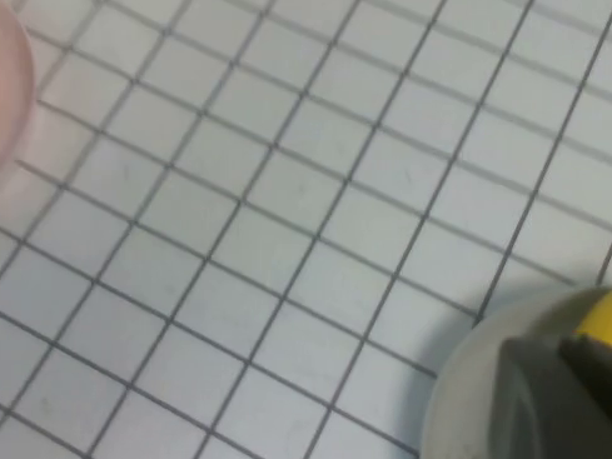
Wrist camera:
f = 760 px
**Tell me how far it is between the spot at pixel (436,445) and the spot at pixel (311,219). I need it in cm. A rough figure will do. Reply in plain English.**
distance from the spot at pixel (436,445) to the spot at pixel (311,219) is roughly 14 centimetres

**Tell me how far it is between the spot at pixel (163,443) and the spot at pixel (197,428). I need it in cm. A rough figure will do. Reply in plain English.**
distance from the spot at pixel (163,443) to the spot at pixel (197,428) is roughly 2 centimetres

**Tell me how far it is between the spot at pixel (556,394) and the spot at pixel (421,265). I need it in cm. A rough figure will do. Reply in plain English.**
distance from the spot at pixel (556,394) to the spot at pixel (421,265) is roughly 33 centimetres

